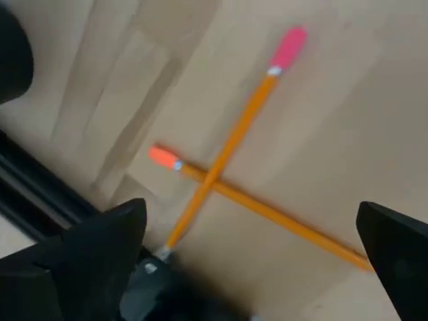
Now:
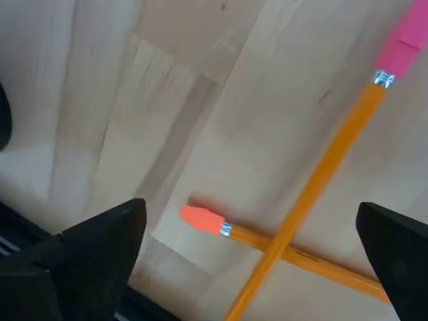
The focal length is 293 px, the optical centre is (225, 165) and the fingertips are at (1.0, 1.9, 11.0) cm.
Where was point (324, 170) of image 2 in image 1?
[240, 130]
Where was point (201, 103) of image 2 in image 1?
[170, 77]
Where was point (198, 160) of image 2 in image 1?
[164, 115]
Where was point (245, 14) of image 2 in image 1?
[201, 24]
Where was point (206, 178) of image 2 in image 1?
[168, 128]
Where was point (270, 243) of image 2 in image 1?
[206, 176]
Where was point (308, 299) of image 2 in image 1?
[231, 223]
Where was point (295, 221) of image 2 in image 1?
[223, 161]
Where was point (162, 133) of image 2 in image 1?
[142, 95]
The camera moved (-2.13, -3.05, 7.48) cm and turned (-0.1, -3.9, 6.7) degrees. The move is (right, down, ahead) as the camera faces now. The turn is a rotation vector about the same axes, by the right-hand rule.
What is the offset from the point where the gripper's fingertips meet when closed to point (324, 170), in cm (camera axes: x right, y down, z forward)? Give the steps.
Same point in image 1: (240, 130)
Lens distortion: small
Corrected for the turn = (240, 130) rotated by (0.1, 3.9, -6.7) degrees = (256, 127)
Disparity in x = 256 - 324 = -68 px
Pixels from centre = 256 - 225 = 31 px
Depth = (focal length × move right - pixels from centre × move ahead) / disparity = (293 × (-2.13) - 31 × 7.48) / (-68) = (-624.09 - 231.88) / (-68) = -855.97 / (-68) = 12.6 cm
Right of the camera = (x - centre x) × depth / focal length = (324 - 225) × 12.6 / 293 = 4.3 cm
Down from the camera = (y - centre y) × depth / focal length = (170 - 165) × 12.6 / 293 = 0.2 cm
Offset = (right, down, depth) - fingertips = (4.3, 0.2, 12.6) - (1.0, 1.9, 11.0) = (3.3, -1.7, 1.6) cm
Between the fingers? no
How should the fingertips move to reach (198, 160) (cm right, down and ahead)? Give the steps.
Same point in image 1: (164, 115)
Lens distortion: small
Corrected for the turn = (164, 115) rotated by (0.1, 3.9, -6.7) degrees = (179, 121)
Disparity in y = 121 - 160 = -39 px
Pixels from centre = 121 - 165 = -44 px
Depth = (focal length × move down - pixels from centre × move ahead) / disparity = (293 × (-3.05) - (-44) × 7.48) / (-39) = (-893.65 - (-329.12)) / (-39) = -564.53 / (-39) = 14.5 cm
Right of the camera = (x - centre x) × depth / focal length = (198 - 225) × 14.5 / 293 = -1.3 cm
Down from the camera = (y - centre y) × depth / focal length = (160 - 165) × 14.5 / 293 = -0.2 cm
Offset = (right, down, depth) - fingertips = (-1.3, -0.2, 14.5) - (1.0, 1.9, 11.0) = (-2.3, -2.1, 3.5) cm
Between the fingers? no
